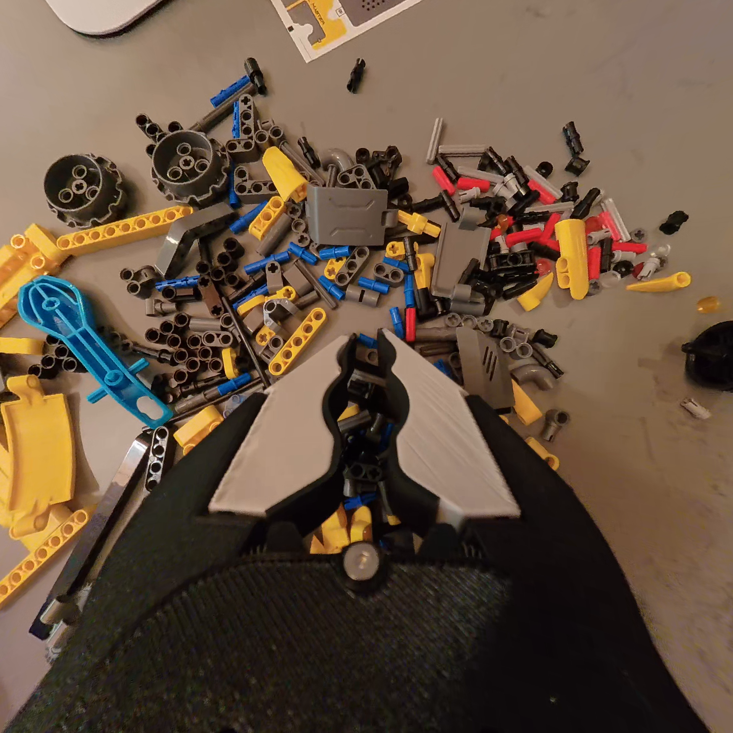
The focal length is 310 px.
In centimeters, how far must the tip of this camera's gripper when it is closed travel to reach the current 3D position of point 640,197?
15.6

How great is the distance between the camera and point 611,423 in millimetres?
147

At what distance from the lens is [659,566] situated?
141mm

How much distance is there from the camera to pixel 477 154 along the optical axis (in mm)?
159

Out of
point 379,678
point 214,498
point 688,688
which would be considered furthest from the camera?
point 688,688

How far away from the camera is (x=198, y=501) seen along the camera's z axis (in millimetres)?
65

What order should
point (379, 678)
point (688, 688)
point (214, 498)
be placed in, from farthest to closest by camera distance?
point (688, 688) → point (214, 498) → point (379, 678)

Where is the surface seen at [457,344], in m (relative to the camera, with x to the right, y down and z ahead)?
(0.043, -0.010, 0.145)

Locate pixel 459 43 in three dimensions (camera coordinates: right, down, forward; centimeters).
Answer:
(5.0, -17.4, 16.6)

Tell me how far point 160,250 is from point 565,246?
0.205 metres

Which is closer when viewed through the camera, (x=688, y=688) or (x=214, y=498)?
(x=214, y=498)

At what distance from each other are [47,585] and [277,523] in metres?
0.181

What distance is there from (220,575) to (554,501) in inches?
2.60

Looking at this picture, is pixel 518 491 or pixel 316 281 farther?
pixel 316 281

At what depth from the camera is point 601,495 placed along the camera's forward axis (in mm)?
145

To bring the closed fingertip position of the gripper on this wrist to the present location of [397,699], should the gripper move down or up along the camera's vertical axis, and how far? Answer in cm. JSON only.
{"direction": "down", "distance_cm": 5.6}

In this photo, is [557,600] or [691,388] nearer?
[557,600]

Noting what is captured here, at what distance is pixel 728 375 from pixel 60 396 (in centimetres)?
30.7

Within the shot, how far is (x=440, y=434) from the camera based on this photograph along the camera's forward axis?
82 millimetres

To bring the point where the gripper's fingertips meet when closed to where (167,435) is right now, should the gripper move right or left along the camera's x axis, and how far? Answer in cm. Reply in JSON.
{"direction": "left", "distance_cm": 9.5}

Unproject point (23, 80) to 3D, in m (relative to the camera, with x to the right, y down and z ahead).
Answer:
(-0.194, -0.161, 0.174)

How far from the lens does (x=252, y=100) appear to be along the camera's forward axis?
15.8 centimetres

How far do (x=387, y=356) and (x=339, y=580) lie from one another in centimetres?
8.1

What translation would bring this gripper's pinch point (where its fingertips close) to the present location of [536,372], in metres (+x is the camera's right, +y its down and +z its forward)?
(0.079, 0.017, -0.009)

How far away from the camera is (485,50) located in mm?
165

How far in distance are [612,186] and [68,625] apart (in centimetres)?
31.9

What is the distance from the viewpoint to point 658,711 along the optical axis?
0.040 m
